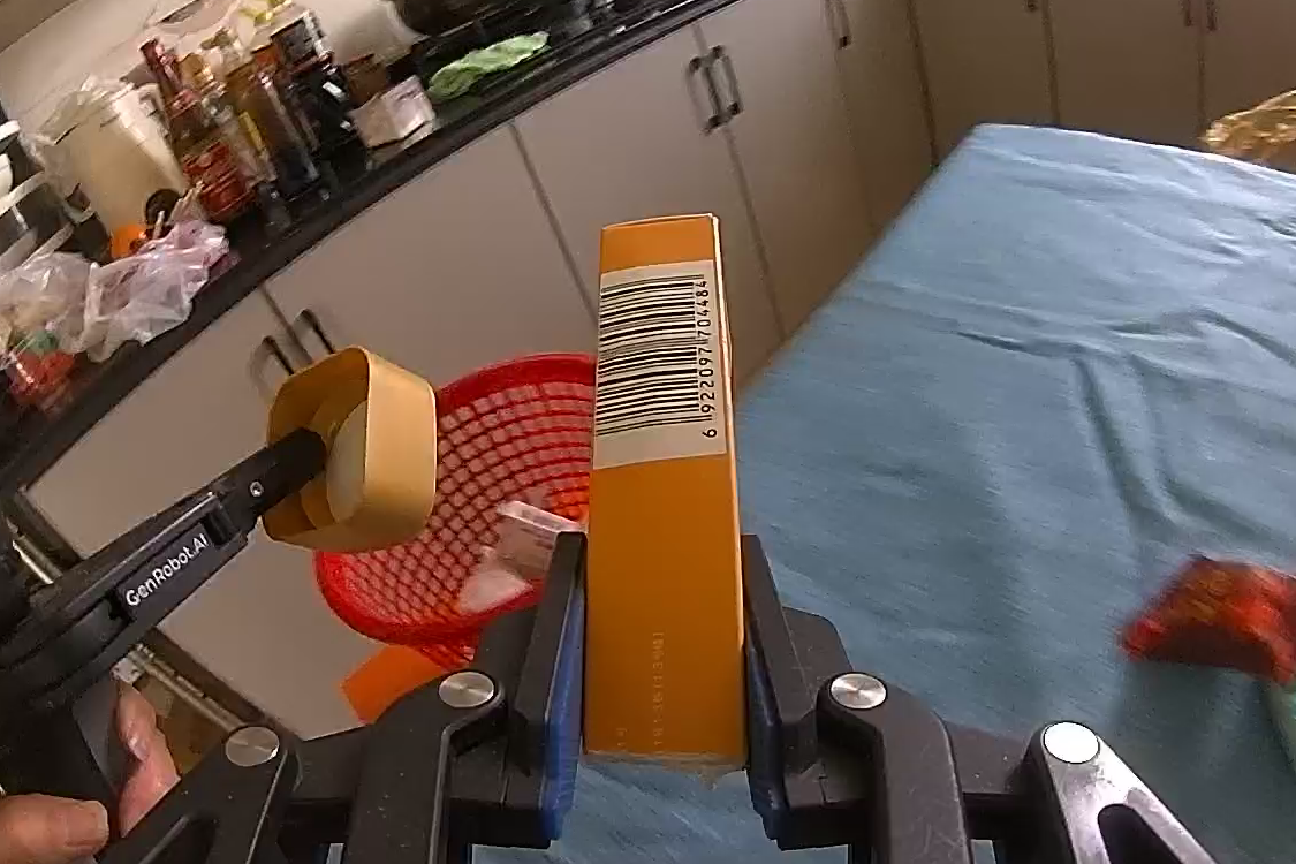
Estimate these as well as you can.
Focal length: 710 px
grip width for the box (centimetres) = 2.2
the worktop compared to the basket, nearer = worktop
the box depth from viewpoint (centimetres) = 10.6
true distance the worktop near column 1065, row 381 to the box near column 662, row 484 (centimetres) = 27.3
